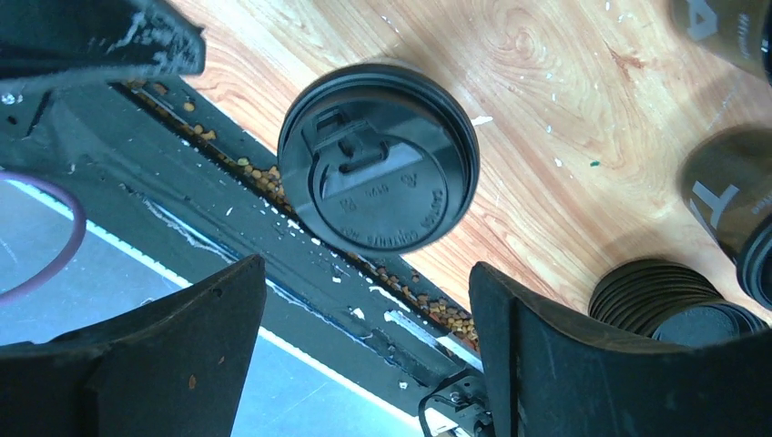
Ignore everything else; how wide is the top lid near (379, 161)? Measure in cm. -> About 8.4 centimeters across.
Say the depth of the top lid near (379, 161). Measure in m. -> 0.162 meters or so.
